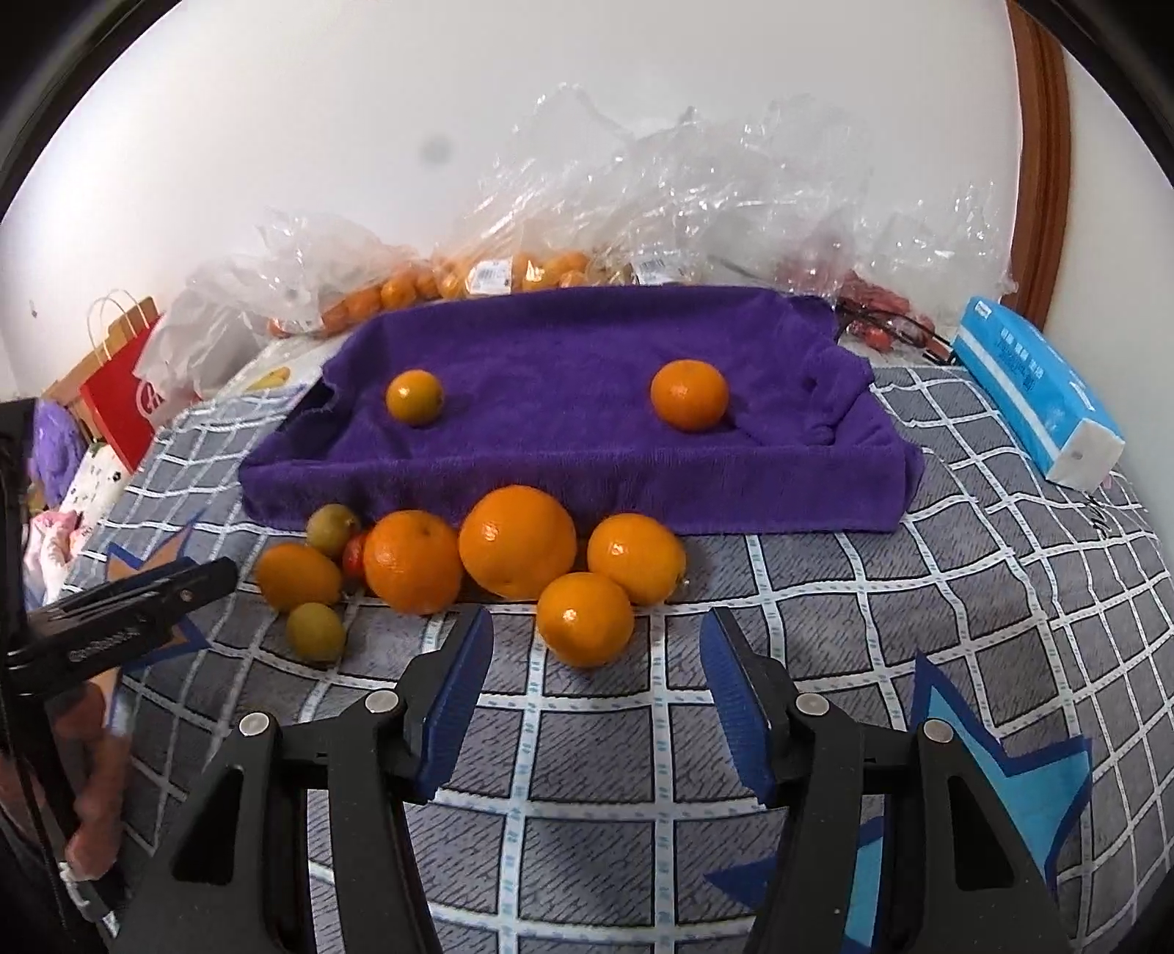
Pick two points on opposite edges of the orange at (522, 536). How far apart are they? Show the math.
True size ≈ 4.1 cm
Opposite edges: (474, 579), (560, 504)
Size in the image = √((560 − 474)² + (579 − 504)²) = 114 px
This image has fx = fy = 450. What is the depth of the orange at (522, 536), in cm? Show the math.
Distance from the camera = focal length × true size / size in the image = 450 × 4.1 / 114 = 16.2 cm
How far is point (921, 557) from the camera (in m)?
0.165
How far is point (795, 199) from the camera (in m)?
0.265
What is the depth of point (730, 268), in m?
0.338
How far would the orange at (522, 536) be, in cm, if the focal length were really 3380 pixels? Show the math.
Distance from the camera = focal length × true size / size in the image = 3380 × 4.1 / 114 = 121.6 cm
